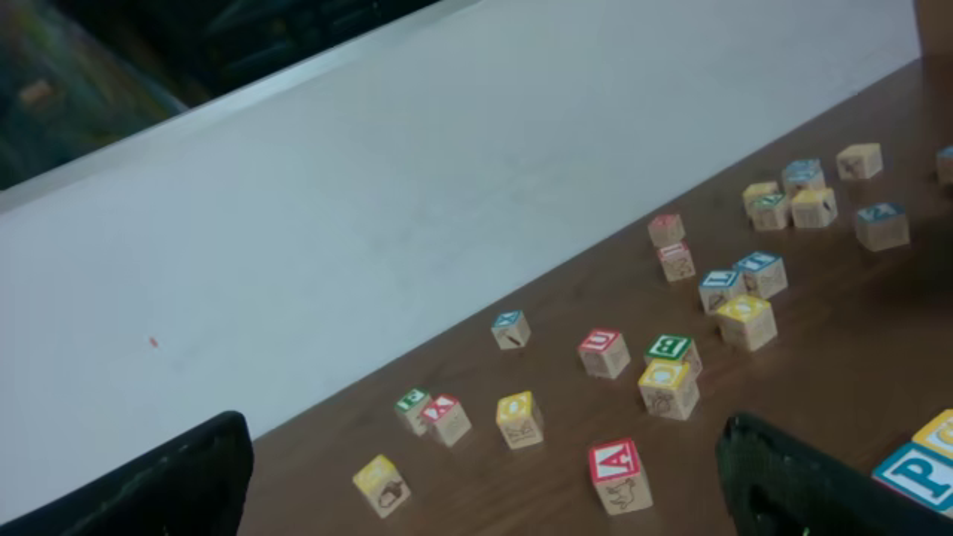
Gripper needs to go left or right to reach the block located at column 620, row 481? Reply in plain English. The block located at column 620, row 481 is positioned to the gripper's right.
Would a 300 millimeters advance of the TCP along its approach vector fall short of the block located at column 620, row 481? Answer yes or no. no
